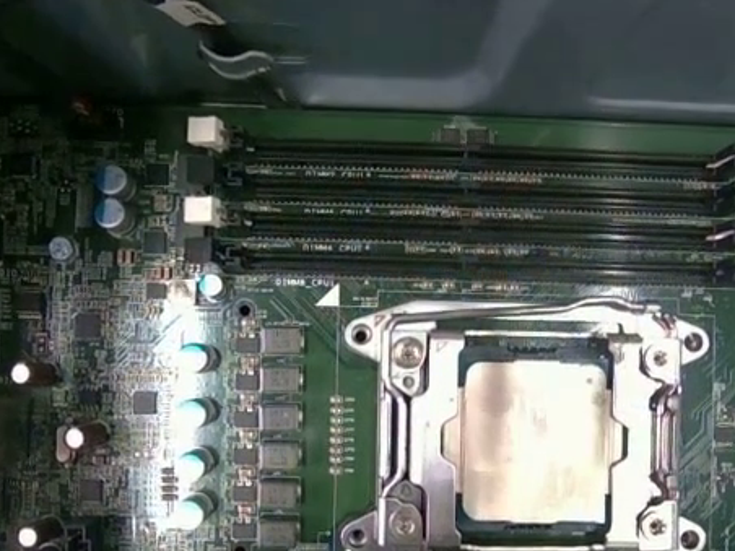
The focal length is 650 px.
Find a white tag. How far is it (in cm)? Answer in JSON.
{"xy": [187, 12], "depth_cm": 13.6}
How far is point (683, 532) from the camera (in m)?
0.18
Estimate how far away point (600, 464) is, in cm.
17.6
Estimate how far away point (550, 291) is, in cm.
18.2
